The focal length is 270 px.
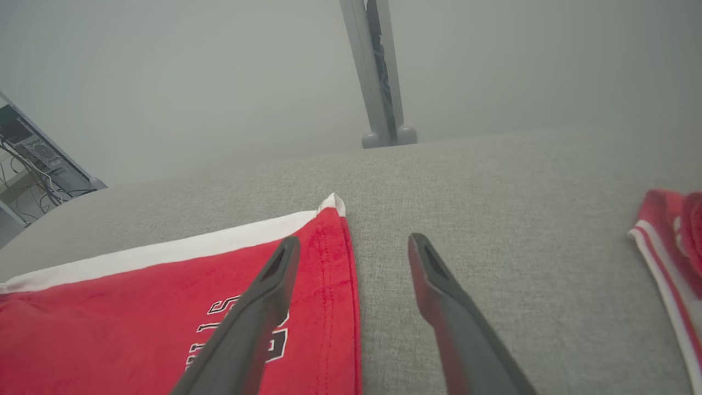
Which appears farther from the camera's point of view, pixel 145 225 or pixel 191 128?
pixel 191 128

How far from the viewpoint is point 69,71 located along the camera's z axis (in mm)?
597

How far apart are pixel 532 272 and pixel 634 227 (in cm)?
6.7

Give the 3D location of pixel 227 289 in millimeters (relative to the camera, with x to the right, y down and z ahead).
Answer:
(-87, 68, 192)

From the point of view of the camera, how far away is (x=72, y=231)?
0.352 m

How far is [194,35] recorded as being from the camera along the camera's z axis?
50.1cm

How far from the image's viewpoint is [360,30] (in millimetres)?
440

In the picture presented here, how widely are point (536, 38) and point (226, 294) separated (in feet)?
1.693

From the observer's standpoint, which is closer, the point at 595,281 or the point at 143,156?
the point at 595,281

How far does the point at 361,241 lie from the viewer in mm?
214

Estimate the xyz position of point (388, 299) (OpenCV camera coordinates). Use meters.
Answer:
(0.025, 0.066, 0.170)

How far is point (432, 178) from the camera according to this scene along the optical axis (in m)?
0.252

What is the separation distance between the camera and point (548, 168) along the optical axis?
224 millimetres

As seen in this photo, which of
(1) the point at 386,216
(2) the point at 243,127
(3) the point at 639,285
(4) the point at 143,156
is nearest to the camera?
(3) the point at 639,285

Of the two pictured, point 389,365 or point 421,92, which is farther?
point 421,92

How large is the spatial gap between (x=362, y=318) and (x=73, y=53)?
830 millimetres

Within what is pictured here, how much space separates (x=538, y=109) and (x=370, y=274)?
1.501ft

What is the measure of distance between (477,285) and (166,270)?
0.756ft

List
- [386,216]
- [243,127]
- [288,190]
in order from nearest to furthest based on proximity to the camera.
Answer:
1. [386,216]
2. [288,190]
3. [243,127]

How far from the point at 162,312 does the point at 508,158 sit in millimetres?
311

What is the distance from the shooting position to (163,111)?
0.653m

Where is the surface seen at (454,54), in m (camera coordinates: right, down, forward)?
(0.173, -0.230, 0.433)

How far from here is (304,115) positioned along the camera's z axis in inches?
22.12
